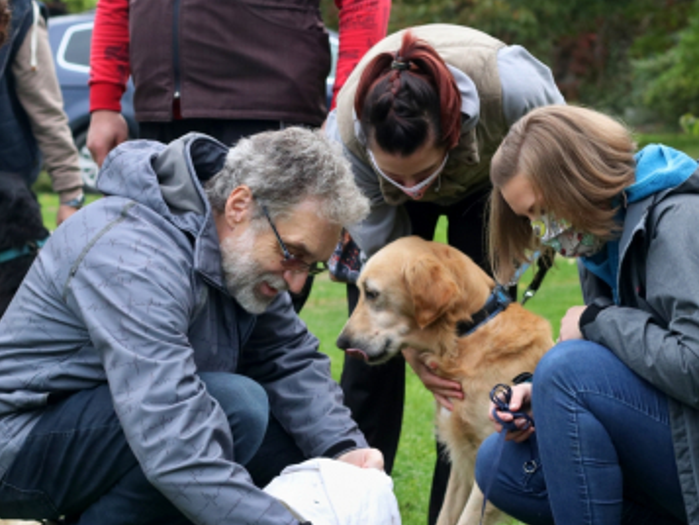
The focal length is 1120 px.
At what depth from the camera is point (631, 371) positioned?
10.3 feet

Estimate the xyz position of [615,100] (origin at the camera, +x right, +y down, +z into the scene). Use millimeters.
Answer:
(6435, -3901, 27641)

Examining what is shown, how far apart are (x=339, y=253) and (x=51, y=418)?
6.06 feet

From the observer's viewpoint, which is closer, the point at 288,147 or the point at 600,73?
the point at 288,147

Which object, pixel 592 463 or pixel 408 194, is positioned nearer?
pixel 592 463

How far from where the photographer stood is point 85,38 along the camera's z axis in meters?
13.7

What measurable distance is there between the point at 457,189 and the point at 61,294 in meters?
1.58

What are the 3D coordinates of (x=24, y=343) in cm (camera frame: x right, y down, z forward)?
(-92, 23, 314)

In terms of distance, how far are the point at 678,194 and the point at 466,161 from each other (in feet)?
2.95

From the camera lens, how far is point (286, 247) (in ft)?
10.3

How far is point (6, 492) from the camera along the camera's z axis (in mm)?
3136

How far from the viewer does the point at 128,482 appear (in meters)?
3.08

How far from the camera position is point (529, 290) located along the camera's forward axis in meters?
4.00

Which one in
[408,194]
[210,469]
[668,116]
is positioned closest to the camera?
[210,469]

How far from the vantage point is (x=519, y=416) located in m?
3.45

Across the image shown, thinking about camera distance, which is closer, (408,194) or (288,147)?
(288,147)

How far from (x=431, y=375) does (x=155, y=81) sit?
1663mm

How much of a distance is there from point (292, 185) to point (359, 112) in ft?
2.30

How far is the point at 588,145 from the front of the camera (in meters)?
3.19

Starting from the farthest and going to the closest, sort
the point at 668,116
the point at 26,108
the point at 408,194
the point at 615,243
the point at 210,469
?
the point at 668,116 → the point at 26,108 → the point at 408,194 → the point at 615,243 → the point at 210,469

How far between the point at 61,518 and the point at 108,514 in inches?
18.2

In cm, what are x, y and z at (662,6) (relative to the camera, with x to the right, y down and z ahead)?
(646, -527, 2369)

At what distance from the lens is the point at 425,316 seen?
13.7ft
